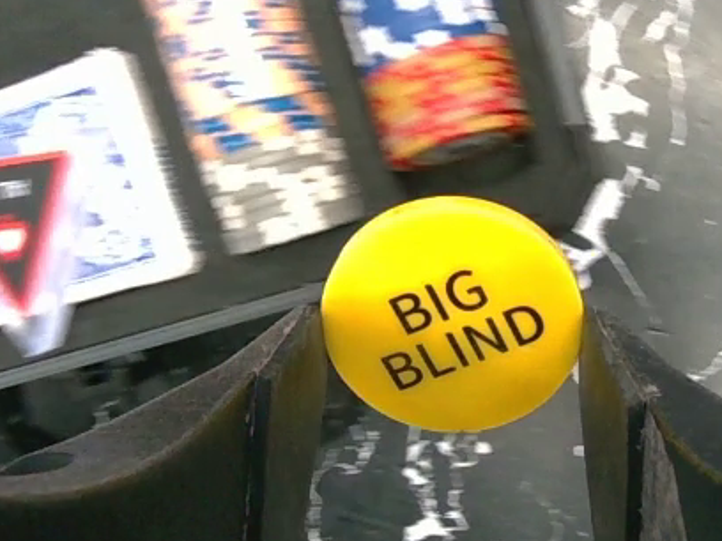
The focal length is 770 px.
So how far away from us is the surface at [11, 172] in this picture in cm? No need to be exact. Digits only. 24
What's the camera depth reading for the surface at [354, 504] in cm? No need to be exact. Digits only. 30
Is the surface at [478, 342] further back in the scene than the surface at [597, 253]? No
Out of the surface at [160, 432] and the surface at [668, 172], which one is the farther away? surface at [668, 172]
What's the depth to the surface at [206, 418] in cm? No need to be exact. Digits only. 9
